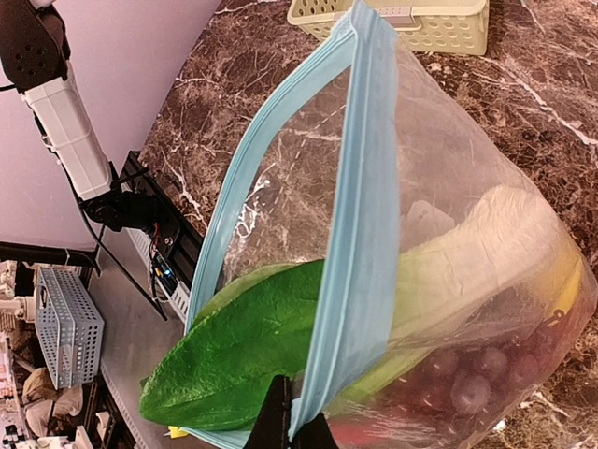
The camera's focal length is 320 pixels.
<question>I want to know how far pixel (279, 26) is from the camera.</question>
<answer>16.8 inches or so.</answer>
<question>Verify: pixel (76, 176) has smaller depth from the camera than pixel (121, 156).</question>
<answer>yes</answer>
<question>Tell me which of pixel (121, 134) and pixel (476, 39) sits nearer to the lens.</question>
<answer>Pretty sure it's pixel (476, 39).</answer>
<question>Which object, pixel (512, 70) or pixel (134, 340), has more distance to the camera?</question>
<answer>Pixel (134, 340) is the farther one.</answer>
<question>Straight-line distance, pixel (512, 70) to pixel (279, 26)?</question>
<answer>13.3 inches</answer>
